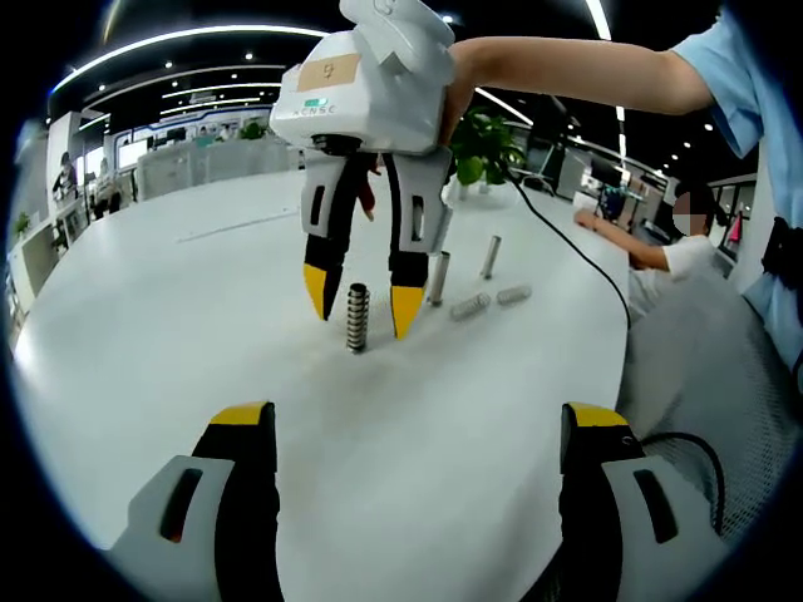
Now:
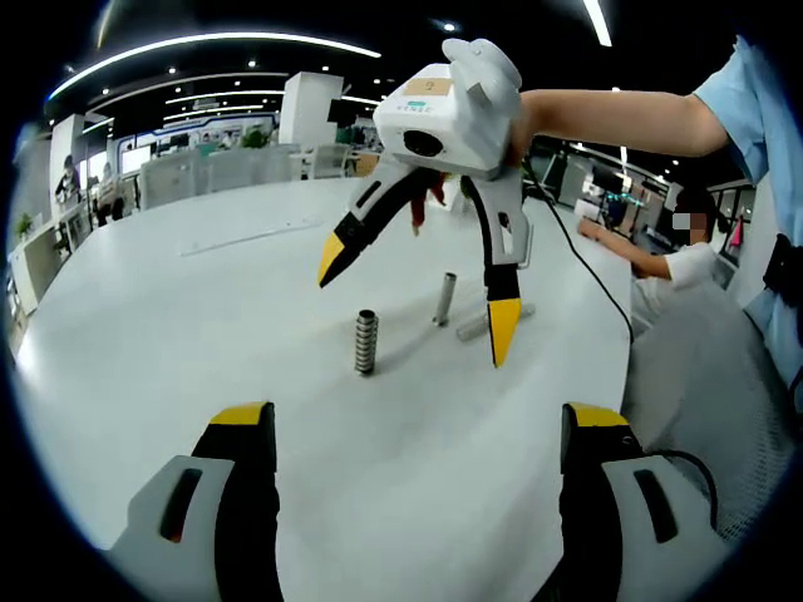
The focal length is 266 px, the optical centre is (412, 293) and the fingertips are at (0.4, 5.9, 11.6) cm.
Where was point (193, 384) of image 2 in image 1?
[190, 373]
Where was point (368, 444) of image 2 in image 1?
[360, 424]
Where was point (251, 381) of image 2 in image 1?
[247, 370]
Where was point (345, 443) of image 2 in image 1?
[338, 423]
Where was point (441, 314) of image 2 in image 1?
[434, 293]
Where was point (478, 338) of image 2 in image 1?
[472, 318]
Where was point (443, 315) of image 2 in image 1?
[437, 294]
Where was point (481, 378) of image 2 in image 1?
[476, 360]
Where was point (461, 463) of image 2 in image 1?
[456, 448]
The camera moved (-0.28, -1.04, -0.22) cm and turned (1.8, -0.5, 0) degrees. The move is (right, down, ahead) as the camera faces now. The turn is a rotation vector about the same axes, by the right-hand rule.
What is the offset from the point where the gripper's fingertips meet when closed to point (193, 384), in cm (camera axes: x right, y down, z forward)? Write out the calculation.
Same point in image 1: (190, 373)
Lens distortion: too large to triangulate
Estimated depth ≈ 15.2 cm
Right of the camera ≈ -17.9 cm
Down from the camera ≈ 7.5 cm
Offset = (right, down, depth) − fingertips = (-17.9, 7.5, 15.2) − (0.4, 5.9, 11.6) = (-18.3, 1.6, 3.6) cm
If I closed now, would that point be between the fingertips? no
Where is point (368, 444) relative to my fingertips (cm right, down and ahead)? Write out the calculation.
Same point in image 1: (360, 424)
Lens distortion: too large to triangulate
Estimated depth ≈ 15.3 cm
Right of the camera ≈ -2.9 cm
Down from the camera ≈ 10.0 cm
Offset = (right, down, depth) − fingertips = (-2.9, 10.0, 15.3) − (0.4, 5.9, 11.6) = (-3.3, 4.1, 3.7) cm
If I closed now, would that point be between the fingertips? no
